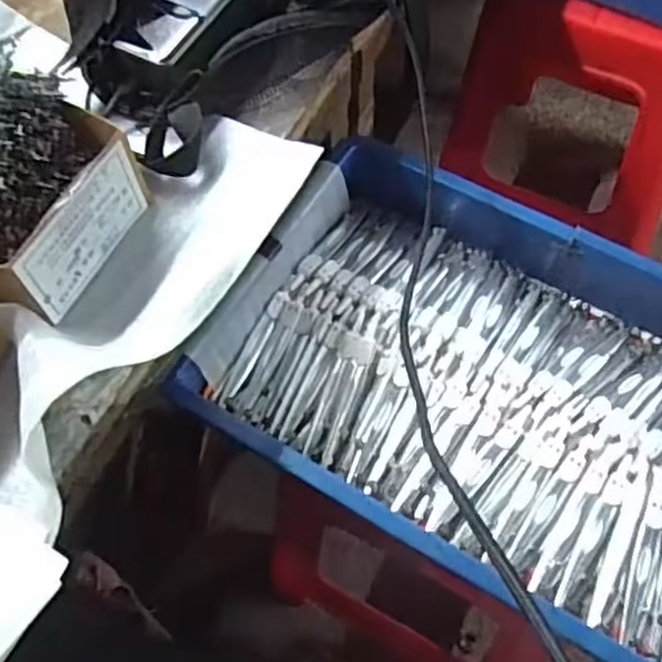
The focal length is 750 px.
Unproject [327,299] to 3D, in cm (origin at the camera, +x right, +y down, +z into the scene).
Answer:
(-0.3, -2.7, 63.4)

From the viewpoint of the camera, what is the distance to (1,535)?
16.79 inches

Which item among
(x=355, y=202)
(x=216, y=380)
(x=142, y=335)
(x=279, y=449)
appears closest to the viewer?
(x=142, y=335)

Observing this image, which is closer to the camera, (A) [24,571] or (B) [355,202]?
(A) [24,571]

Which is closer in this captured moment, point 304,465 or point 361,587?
point 304,465

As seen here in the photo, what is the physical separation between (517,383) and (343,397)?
0.14 m

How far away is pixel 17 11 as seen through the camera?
628 mm

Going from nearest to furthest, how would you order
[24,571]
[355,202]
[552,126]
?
[24,571]
[355,202]
[552,126]

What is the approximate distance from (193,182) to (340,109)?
0.553 feet

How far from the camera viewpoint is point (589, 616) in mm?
534

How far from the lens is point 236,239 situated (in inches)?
19.90

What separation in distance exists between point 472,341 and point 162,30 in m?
0.35

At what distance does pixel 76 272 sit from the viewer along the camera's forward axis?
48.7 cm

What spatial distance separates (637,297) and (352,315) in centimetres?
24.2

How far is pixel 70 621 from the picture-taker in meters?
0.52

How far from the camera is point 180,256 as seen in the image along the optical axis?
50.3 cm

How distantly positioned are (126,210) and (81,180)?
0.176ft

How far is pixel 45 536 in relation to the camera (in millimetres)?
421

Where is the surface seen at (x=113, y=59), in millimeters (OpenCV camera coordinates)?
(-162, -203, 555)

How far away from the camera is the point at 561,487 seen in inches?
22.39

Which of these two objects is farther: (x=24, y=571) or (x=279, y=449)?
(x=279, y=449)

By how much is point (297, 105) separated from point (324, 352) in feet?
0.65

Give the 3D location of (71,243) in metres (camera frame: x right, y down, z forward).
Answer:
(-0.162, -0.055, 0.473)
